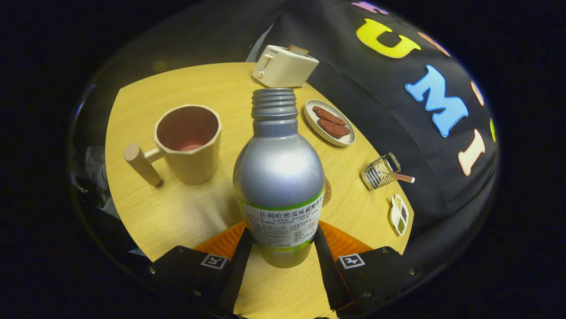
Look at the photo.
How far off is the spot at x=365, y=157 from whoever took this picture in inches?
17
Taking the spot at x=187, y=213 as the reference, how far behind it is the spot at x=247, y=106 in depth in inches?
7
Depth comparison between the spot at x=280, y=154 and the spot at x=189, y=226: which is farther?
spot at x=189, y=226
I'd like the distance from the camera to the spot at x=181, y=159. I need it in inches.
5
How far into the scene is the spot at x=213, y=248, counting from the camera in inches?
3
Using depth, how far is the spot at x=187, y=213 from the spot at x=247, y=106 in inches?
12
